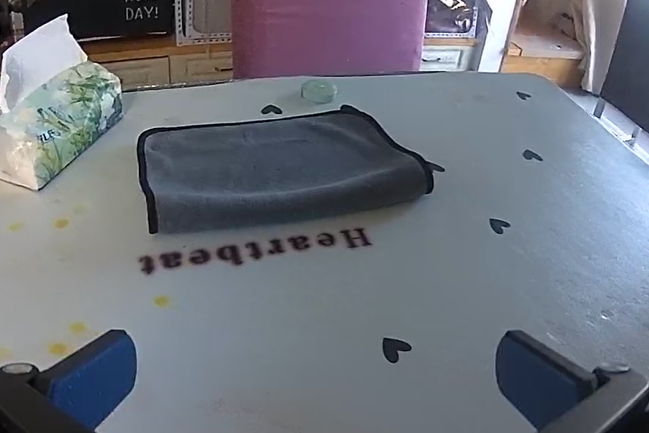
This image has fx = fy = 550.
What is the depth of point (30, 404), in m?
0.081
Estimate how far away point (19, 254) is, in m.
0.463
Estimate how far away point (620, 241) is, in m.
0.568
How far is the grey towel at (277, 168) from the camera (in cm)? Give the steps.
Actual size ≈ 30.1 cm
Edges: (141, 185), (416, 152)
Size in the image = sqrt((416 - 141)^2 + (185 - 152)^2) = 277 px
Depth = focal length * actual size / size in the image = 550 * 30.1 / 277 = 59.8 cm
